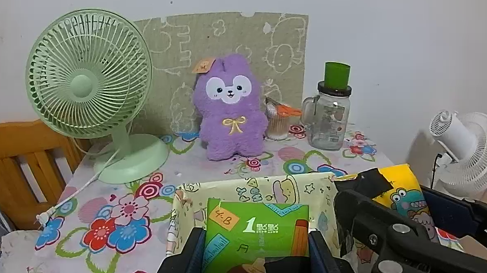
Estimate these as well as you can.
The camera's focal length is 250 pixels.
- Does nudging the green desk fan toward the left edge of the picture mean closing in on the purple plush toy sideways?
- no
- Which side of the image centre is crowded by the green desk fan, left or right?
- left
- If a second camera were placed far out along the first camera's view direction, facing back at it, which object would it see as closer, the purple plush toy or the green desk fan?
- the purple plush toy
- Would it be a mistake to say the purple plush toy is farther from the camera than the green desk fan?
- no
